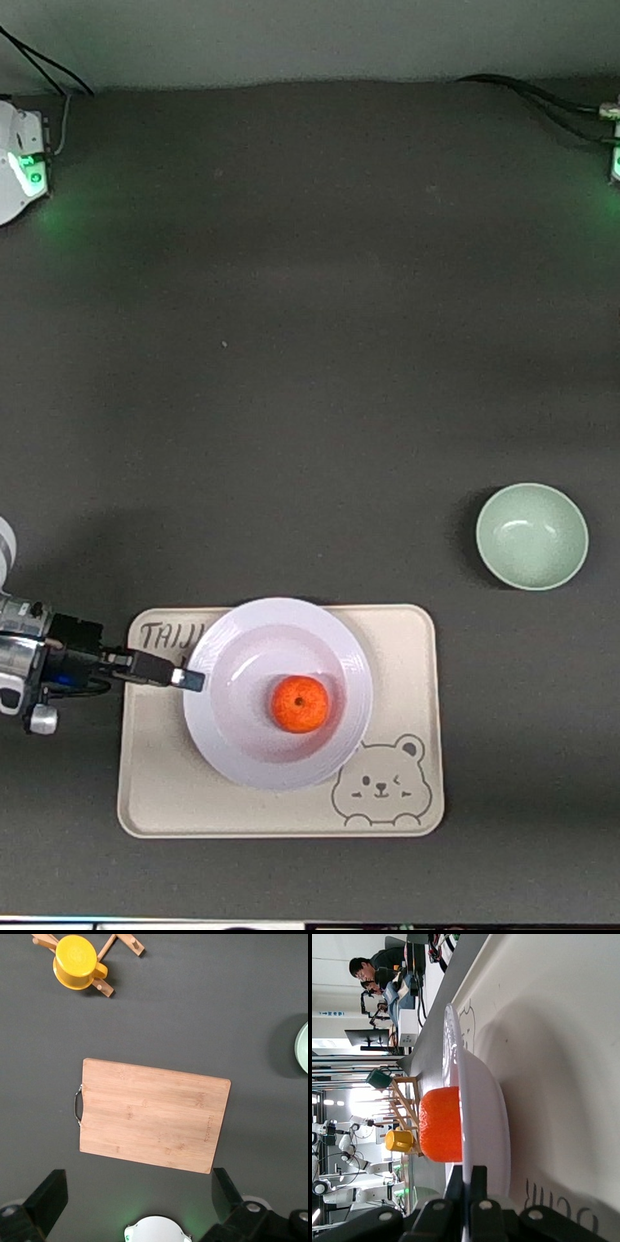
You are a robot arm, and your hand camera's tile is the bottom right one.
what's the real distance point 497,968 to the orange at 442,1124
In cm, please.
My estimate is 13.6 centimetres.

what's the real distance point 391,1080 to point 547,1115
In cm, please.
My estimate is 99.1 centimetres.

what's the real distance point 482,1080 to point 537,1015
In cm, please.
My estimate is 5.3 centimetres.

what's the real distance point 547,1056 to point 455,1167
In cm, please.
My estimate is 8.1 centimetres.

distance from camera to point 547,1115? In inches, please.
About 6.8 inches from the camera.

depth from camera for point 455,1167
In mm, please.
162 millimetres or so.

